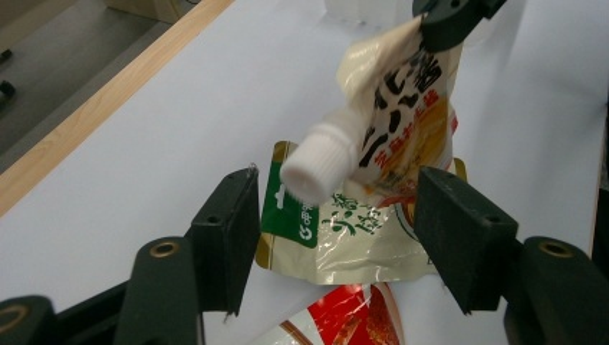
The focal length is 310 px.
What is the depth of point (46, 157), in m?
0.386
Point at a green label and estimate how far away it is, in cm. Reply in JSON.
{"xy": [290, 219], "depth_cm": 24.8}
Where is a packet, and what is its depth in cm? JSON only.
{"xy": [352, 316], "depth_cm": 21.5}
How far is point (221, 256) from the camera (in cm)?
7.4
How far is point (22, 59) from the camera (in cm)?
156.6
